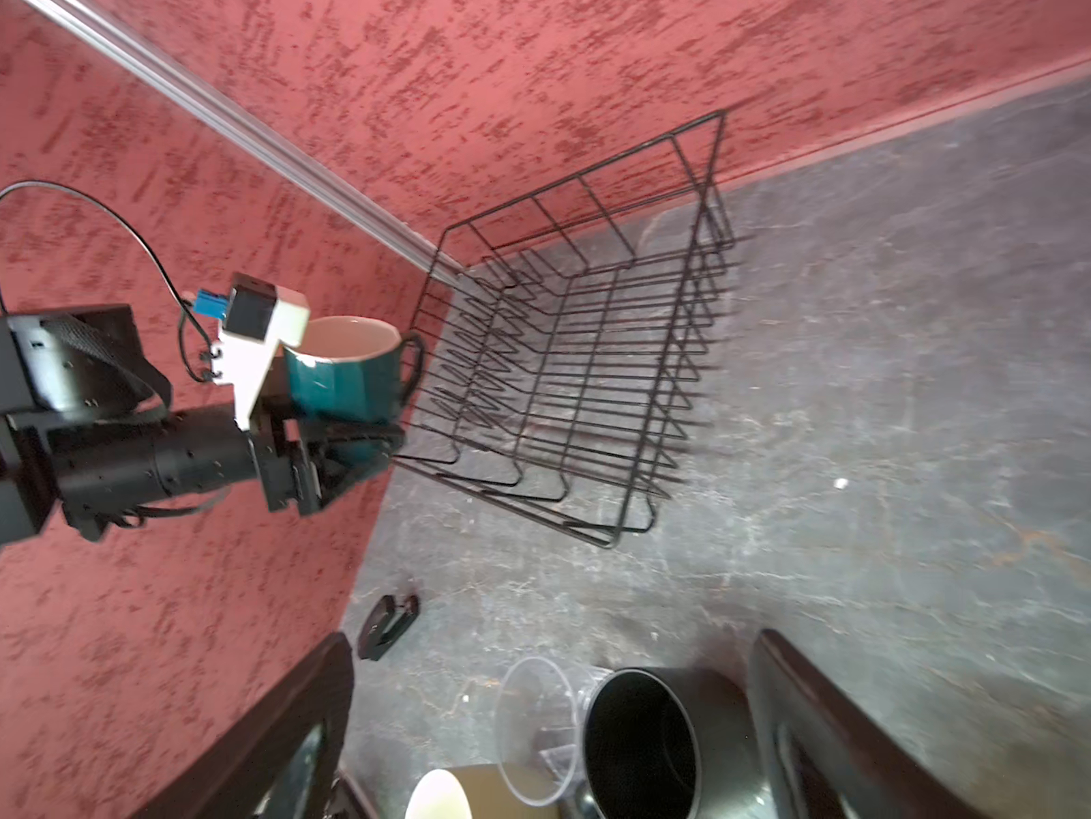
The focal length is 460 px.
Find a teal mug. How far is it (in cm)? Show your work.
Position in the image: (344, 365)
Opposite edges: (346, 420), (359, 317)
Apparent span = √((359 − 346)² + (420 − 317)²) = 104 px
Actual span ≈ 7.3 cm
Distance from the camera = focal length × actual span ÷ apparent span = 460 × 7.3 ÷ 104 = 32.3 cm
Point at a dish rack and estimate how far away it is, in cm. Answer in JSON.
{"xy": [567, 328], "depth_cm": 59.7}
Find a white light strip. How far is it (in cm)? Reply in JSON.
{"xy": [385, 223], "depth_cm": 81.3}
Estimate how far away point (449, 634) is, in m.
0.556
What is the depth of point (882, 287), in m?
0.353
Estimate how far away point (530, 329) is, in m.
0.651
